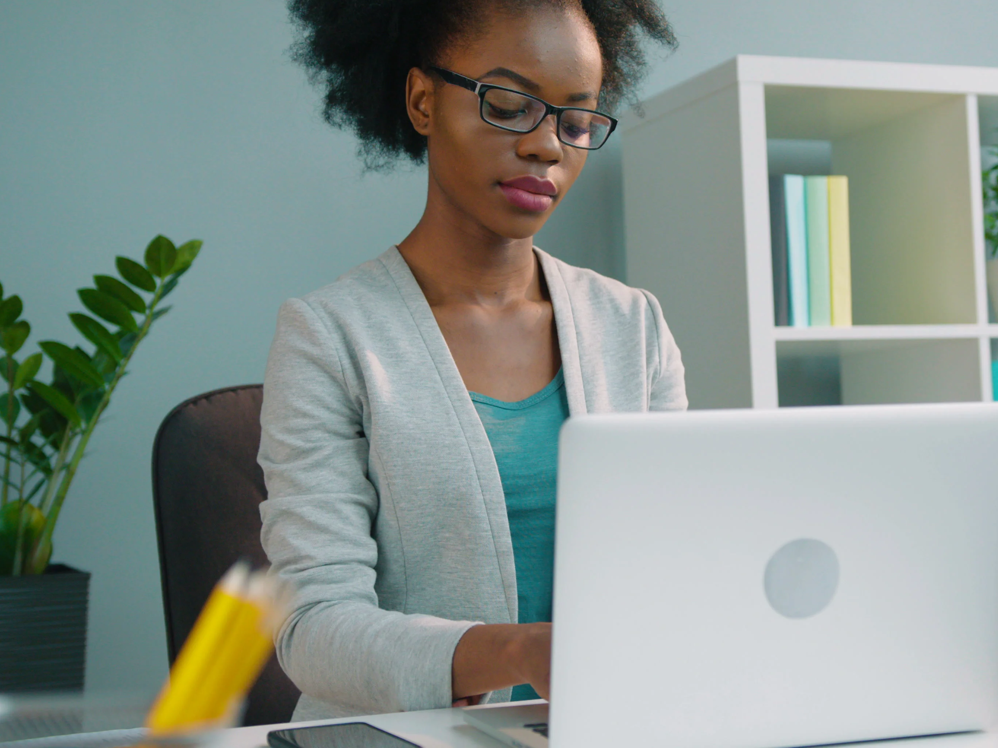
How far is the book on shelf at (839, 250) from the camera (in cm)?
186.7
